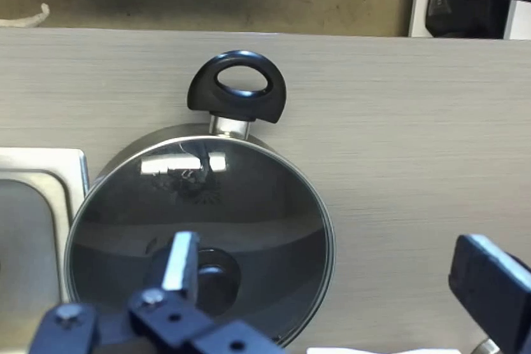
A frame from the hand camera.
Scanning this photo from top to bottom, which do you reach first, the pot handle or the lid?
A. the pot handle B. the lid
A
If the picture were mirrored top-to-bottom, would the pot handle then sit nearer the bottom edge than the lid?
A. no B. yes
B
